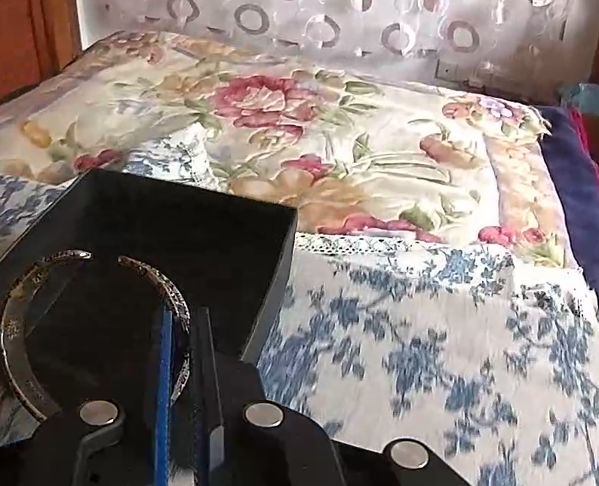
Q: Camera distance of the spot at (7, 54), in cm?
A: about 98.3 cm
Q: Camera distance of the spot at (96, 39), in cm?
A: about 203.5 cm
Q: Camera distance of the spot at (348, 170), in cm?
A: about 89.8 cm
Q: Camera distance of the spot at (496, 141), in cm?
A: about 107.5 cm
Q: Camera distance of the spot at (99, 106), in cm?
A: about 95.9 cm
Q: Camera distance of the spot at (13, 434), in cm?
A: about 18.0 cm
